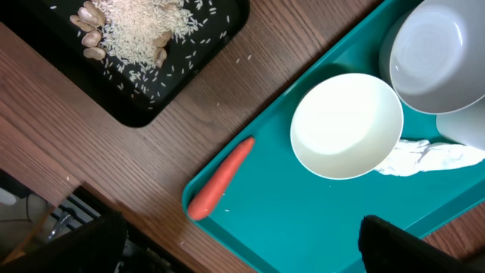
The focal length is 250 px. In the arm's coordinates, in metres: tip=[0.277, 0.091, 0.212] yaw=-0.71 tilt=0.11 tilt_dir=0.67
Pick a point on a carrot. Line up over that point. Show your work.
Carrot: pixel (204, 202)
Where the gripper would land: (239, 102)
Gap right in the picture ≈ -0.044 m
Gap up in the picture ≈ -0.122 m
Picture right, in the arm's axes = (cos(yaw), sin(yaw)) = (cos(-0.71), sin(-0.71)) = (0.758, -0.652)
Picture up, in the arm's axes = (-sin(yaw), cos(yaw)) = (0.652, 0.758)
Move = gap right · picture right + gap up · picture up = -0.044 · (0.758, -0.652) + (-0.122) · (0.652, 0.758) = (-0.113, -0.064) m
Goal = tip + move = (0.277, 0.091) + (-0.113, -0.064) = (0.164, 0.027) m
Length of the move = √((-0.113)² + (-0.064)²) = 0.130 m
Lined up before the move (within 0.02 m)? 0.130 ≥ 0.02, so no
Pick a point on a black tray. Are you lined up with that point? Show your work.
Black tray: pixel (41, 23)
Where the gripper would land: (239, 102)
Gap right in the picture ≈ -0.215 m
Gap up in the picture ≈ 0.088 m
Picture right, in the arm's axes = (cos(yaw), sin(yaw)) = (cos(-0.71), sin(-0.71)) = (0.758, -0.652)
Picture up, in the arm's axes = (-sin(yaw), cos(yaw)) = (0.652, 0.758)
Move = gap right · picture right + gap up · picture up = -0.215 · (0.758, -0.652) + 0.088 · (0.652, 0.758) = (-0.106, 0.207) m
Goal = tip + move = (0.277, 0.091) + (-0.106, 0.207) = (0.171, 0.298) m
Length of the move = √((-0.106)² + 0.207²) = 0.233 m
Lined up (within 0.02 m)? 0.233 ≥ 0.02, so no
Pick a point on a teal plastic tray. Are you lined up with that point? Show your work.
Teal plastic tray: pixel (289, 226)
Where the gripper would land: (239, 102)
Gap right in the picture ≈ 0.074 m
Gap up in the picture ≈ -0.186 m
Picture right, in the arm's axes = (cos(yaw), sin(yaw)) = (cos(-0.71), sin(-0.71)) = (0.758, -0.652)
Picture up, in the arm's axes = (-sin(yaw), cos(yaw)) = (0.652, 0.758)
Move = gap right · picture right + gap up · picture up = 0.074 · (0.758, -0.652) + (-0.186) · (0.652, 0.758) = (-0.065, -0.189) m
Goal = tip + move = (0.277, 0.091) + (-0.065, -0.189) = (0.212, -0.098) m
Length of the move = √((-0.065)² + (-0.189)²) = 0.200 m
Lined up (within 0.02 m)? 0.200 ≥ 0.02, so no
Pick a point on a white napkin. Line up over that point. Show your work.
White napkin: pixel (417, 156)
Where the gripper would land: (239, 102)
Gap right in the picture ≈ 0.224 m
Gap up in the picture ≈ -0.063 m
Picture right, in the arm's axes = (cos(yaw), sin(yaw)) = (cos(-0.71), sin(-0.71)) = (0.758, -0.652)
Picture up, in the arm's axes = (-sin(yaw), cos(yaw)) = (0.652, 0.758)
Move = gap right · picture right + gap up · picture up = 0.224 · (0.758, -0.652) + (-0.063) · (0.652, 0.758) = (0.129, -0.194) m
Goal = tip + move = (0.277, 0.091) + (0.129, -0.194) = (0.406, -0.103) m
Length of the move = √(0.129² + (-0.194)²) = 0.233 m
Lined up before the move (within 0.02 m)? 0.233 ≥ 0.02, so no
